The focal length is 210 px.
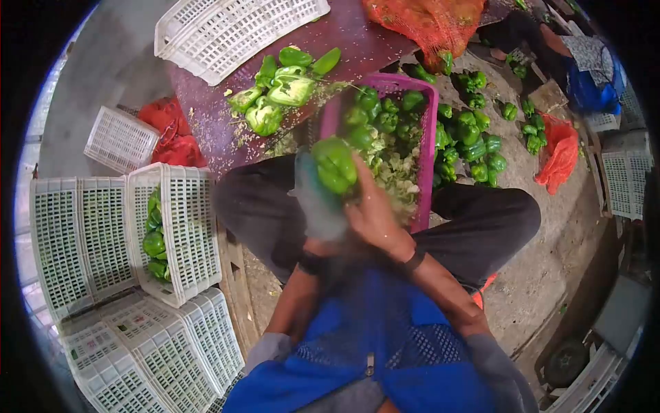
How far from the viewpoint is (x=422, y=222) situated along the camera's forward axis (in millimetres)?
607

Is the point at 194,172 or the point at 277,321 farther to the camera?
the point at 194,172

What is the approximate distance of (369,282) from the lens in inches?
14.89

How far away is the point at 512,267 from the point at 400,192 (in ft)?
2.69

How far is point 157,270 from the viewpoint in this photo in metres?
0.67

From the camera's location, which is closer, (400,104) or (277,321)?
(277,321)

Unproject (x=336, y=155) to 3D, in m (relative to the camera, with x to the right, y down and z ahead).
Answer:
(0.000, -0.103, 0.325)

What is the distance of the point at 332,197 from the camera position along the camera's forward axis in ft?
1.16

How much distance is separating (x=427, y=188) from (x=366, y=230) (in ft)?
1.10

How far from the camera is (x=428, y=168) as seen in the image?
1.894 ft

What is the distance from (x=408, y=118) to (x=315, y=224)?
1.939ft

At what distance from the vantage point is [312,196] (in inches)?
13.20

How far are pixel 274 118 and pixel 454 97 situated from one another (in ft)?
2.81

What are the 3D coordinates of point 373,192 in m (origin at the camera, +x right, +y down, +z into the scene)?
(0.059, -0.046, 0.339)

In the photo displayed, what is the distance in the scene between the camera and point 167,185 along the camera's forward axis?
1.713 feet

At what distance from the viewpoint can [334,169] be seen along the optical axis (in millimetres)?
324

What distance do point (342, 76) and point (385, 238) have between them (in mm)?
457

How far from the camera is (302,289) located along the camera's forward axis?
0.35 metres

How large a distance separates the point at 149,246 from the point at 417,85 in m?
1.17

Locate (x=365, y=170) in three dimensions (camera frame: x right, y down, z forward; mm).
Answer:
(47, -83, 344)
